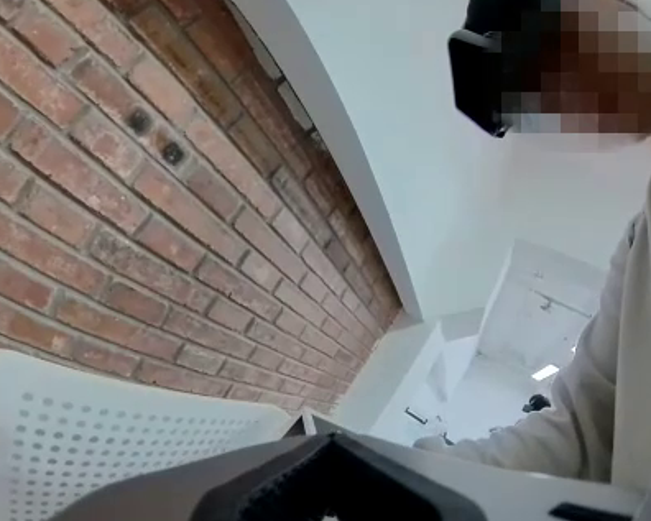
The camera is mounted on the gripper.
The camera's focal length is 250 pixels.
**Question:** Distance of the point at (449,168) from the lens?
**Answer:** Somewhere near 77.7 centimeters.

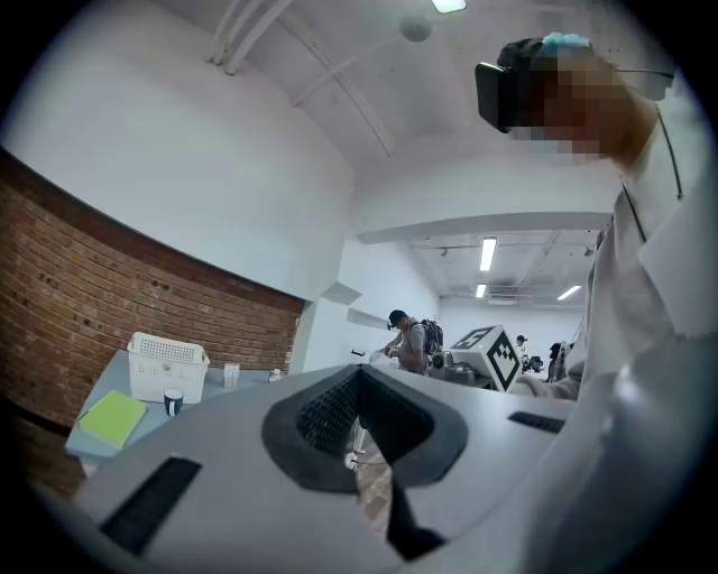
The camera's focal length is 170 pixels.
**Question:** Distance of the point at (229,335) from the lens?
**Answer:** Somewhere near 99.4 centimeters.

